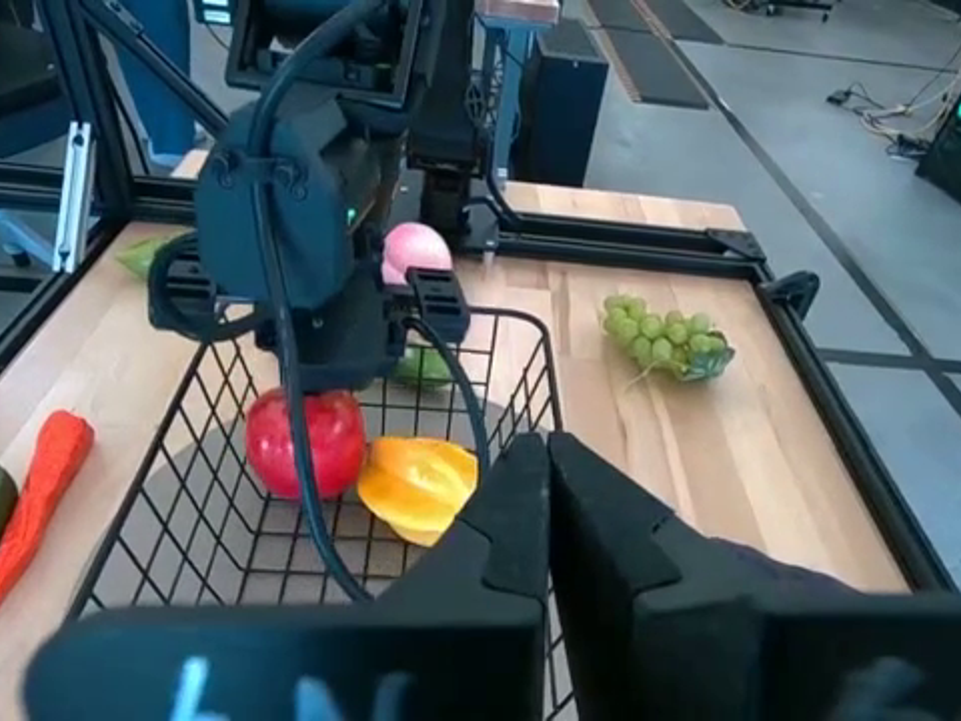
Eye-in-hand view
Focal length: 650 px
### Would tapping the tomato @ column 335, row 435 from the right move it closer to the middle of the image?
no

### With the least rotation, the arm should get the tomato @ column 335, row 435 off the edge of the image. Should the camera yaw left or right?
right

